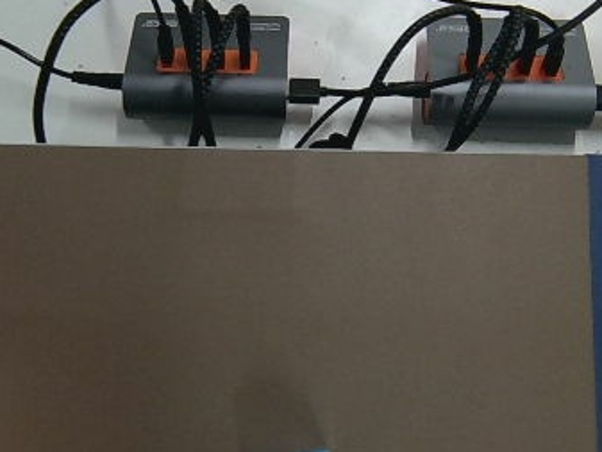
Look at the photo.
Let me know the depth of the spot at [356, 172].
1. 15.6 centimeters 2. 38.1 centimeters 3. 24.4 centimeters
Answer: 2
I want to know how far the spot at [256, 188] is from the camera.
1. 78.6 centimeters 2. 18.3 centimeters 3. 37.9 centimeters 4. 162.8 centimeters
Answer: 3
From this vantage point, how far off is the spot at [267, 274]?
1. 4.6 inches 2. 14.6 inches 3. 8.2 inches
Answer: 2
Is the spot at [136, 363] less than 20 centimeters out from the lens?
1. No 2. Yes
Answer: 1
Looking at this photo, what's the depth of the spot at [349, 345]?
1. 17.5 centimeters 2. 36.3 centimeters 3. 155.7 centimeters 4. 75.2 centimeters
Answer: 2
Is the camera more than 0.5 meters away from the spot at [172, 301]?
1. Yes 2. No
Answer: 2
